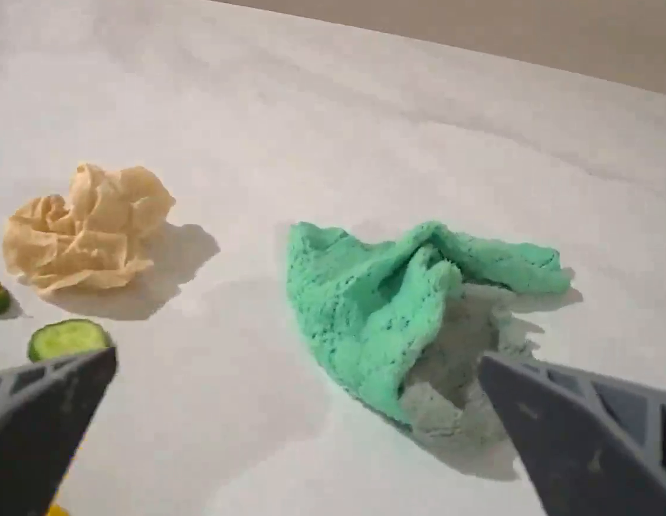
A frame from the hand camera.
**Question:** Pick the nearer of the cloth @ (386,306) and the spot at (593,95).
**Answer:** the cloth @ (386,306)

**Question:** Looking from the camera, how much further away is the beige paper wad @ (85,230) than the spot at (317,513)? A rough figure will do.
**Answer:** 6 cm

**Question:** Length of the straight line joining the beige paper wad @ (85,230) and the cloth @ (386,306)? A rough figure will do.
**Answer:** 13 cm

**Question:** I want to know how far the spot at (567,148) is from the camera. A rough figure will do.
**Answer:** 49 cm

**Question:** the depth at the spot at (203,201)? A rough figure will do.
**Answer:** 31 cm

**Question:** closer one? the spot at (416,219) / the spot at (9,91)
**Answer:** the spot at (416,219)

**Question:** Checking: how far is the spot at (16,498) from my camera right now? A rough figure will do.
**Answer:** 8 cm

